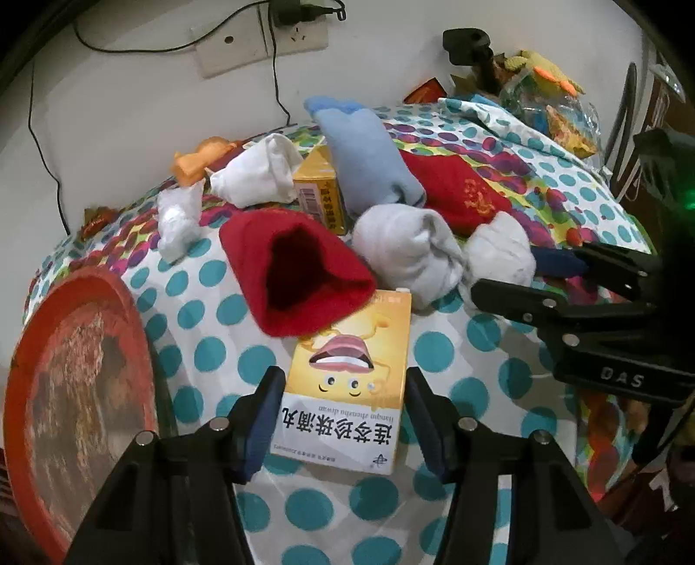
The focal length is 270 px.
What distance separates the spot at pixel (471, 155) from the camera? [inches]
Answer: ~10.0in
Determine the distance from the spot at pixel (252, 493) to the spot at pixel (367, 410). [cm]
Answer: ~8.2cm
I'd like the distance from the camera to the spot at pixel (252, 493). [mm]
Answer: ~107mm
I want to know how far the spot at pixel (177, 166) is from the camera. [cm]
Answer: ~22.2cm
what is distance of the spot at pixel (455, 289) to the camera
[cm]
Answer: ~16.3cm
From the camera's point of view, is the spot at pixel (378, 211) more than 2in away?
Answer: yes
